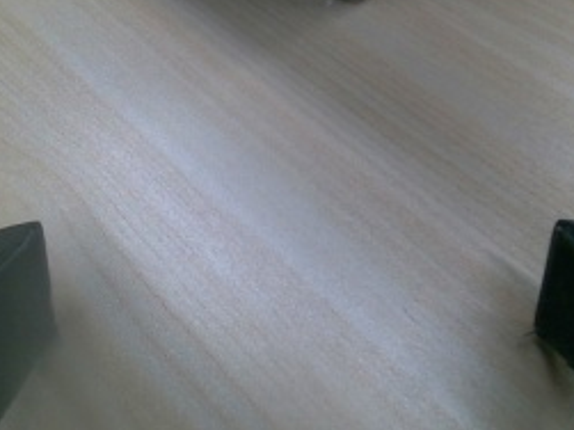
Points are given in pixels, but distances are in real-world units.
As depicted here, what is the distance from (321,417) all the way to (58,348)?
0.065 meters

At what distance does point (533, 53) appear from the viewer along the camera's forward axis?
159 millimetres

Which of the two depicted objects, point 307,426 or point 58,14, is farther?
point 58,14

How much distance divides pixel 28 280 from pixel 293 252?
0.067 m

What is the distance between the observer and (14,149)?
5.67 inches

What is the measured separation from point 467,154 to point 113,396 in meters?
0.112

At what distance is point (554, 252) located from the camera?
92mm

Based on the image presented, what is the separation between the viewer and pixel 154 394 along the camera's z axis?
113mm

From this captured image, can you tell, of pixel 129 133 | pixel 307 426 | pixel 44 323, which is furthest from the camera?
pixel 129 133

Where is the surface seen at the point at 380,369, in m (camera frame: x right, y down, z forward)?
(0.021, 0.036, 0.117)

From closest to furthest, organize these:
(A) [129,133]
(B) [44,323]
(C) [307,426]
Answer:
1. (B) [44,323]
2. (C) [307,426]
3. (A) [129,133]

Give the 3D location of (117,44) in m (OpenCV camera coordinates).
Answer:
(-0.057, -0.057, 0.162)

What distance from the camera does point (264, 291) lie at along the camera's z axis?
0.125m

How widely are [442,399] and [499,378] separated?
0.014 metres

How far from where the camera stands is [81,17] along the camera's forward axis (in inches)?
6.63

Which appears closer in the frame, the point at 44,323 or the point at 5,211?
the point at 44,323

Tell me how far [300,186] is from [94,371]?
7.1cm

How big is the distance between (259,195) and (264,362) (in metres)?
0.045

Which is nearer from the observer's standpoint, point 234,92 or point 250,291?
point 250,291

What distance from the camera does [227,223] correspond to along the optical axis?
0.437 feet

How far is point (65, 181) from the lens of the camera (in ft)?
0.455

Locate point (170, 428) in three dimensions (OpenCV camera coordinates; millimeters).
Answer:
(-26, 48, 110)

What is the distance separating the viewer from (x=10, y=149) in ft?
0.472
